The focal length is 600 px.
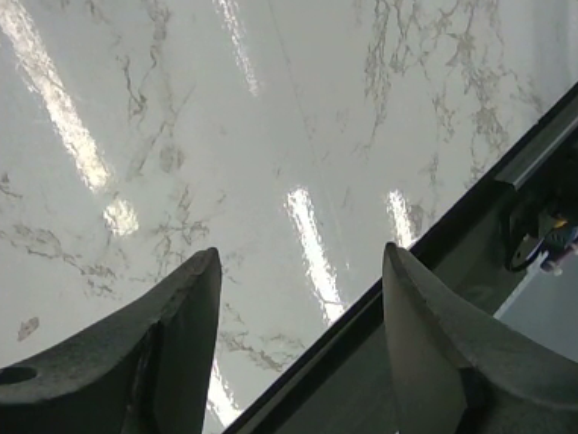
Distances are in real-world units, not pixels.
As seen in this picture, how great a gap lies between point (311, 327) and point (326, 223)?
0.226ft

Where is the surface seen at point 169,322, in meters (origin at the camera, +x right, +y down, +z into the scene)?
(-0.019, 0.017, 0.096)

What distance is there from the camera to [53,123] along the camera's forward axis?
0.23 m

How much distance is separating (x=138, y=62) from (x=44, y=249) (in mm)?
86

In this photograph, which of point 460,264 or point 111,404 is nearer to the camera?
point 111,404

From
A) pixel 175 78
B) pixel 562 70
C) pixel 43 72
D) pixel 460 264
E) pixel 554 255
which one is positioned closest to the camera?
pixel 43 72

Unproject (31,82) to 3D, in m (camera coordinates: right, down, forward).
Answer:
(-0.096, -0.050, 0.220)

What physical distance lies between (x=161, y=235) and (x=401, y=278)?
0.18 m

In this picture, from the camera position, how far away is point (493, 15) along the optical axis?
414mm

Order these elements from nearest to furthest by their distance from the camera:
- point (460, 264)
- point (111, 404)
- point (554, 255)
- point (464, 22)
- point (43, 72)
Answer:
point (111, 404) → point (43, 72) → point (464, 22) → point (460, 264) → point (554, 255)

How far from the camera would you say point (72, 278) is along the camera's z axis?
257mm

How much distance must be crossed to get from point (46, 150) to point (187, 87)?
6.8cm

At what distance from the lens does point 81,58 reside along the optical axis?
0.23 meters

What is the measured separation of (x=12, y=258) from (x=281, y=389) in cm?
19.9

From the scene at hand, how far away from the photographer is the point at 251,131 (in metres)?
0.30

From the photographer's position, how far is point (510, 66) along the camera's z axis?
0.45m

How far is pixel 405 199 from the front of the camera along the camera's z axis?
0.41 metres

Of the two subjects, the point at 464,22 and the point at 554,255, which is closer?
the point at 464,22

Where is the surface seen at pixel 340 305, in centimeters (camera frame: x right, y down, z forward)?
(3.4, 5.8, 39.5)

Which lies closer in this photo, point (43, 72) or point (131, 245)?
point (43, 72)

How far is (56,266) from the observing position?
0.25 meters

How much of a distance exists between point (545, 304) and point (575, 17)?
0.30 m

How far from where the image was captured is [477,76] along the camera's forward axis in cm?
42.2
